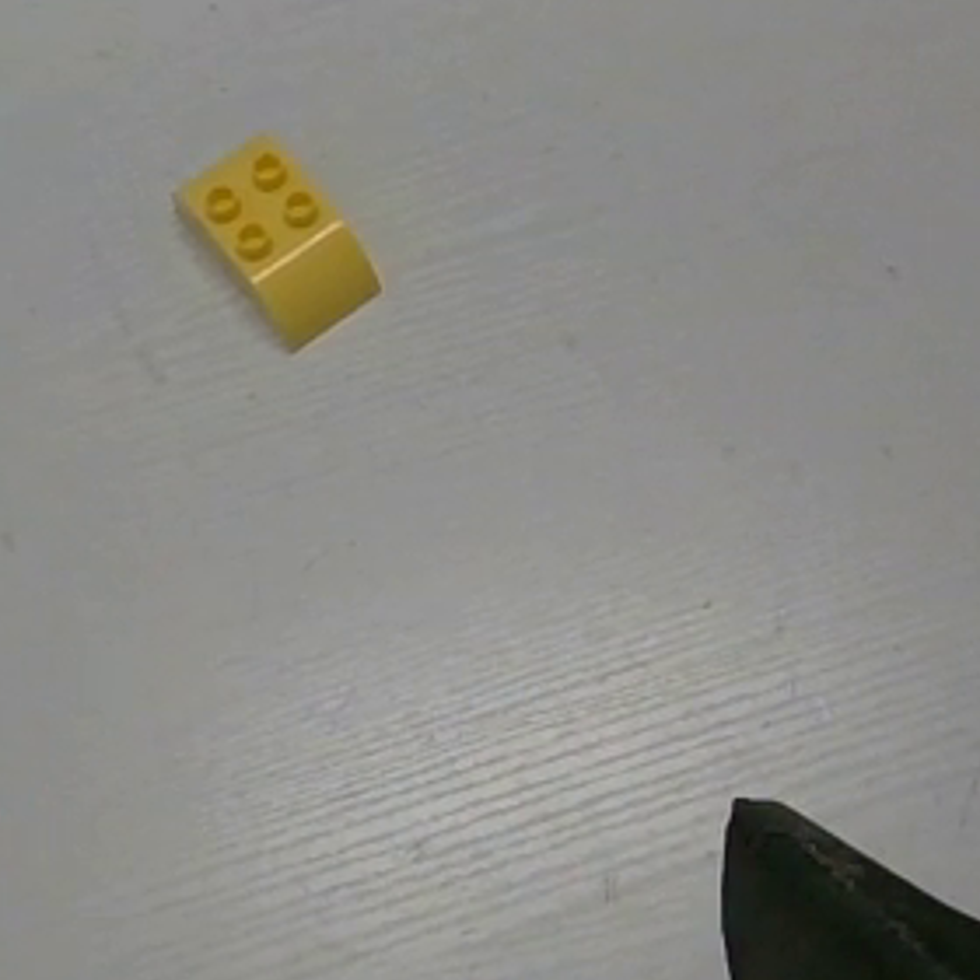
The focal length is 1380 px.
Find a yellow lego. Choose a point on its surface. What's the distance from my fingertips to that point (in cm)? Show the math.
Where the fingertips would meet: pixel (337, 823), depth ≈ 14.9 cm
Yellow lego: pixel (267, 218), depth ≈ 38.5 cm
Ahead = object depth - fingertip depth = 38.5 - 14.9 = 23.6 cm
Right of the fingertips ≈ -2.8 cm
Down from the fingertips ≈ -14.3 cm
Distance = sqrt(ahead^2 + right^2 + down^2) = sqrt(23.6^2 + (-2.8)^2 + (-14.3)^2) = 27.7 cm
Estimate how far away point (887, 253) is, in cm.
37.9
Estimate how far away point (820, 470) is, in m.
0.36
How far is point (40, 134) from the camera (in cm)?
42.6
